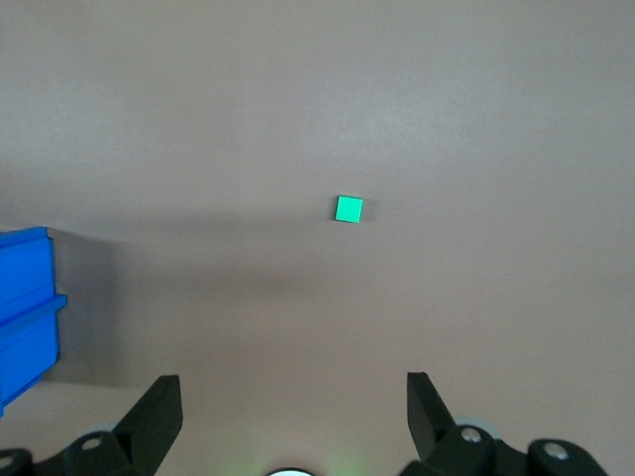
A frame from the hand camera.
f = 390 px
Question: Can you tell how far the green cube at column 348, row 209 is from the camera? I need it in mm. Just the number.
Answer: 576

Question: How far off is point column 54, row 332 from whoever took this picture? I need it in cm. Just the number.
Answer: 65.1

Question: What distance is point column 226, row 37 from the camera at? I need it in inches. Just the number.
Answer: 22.2

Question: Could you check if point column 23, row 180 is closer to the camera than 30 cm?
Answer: No.

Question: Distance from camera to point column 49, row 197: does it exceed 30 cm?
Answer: Yes.

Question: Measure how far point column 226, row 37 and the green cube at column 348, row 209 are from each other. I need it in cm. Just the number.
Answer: 31.3

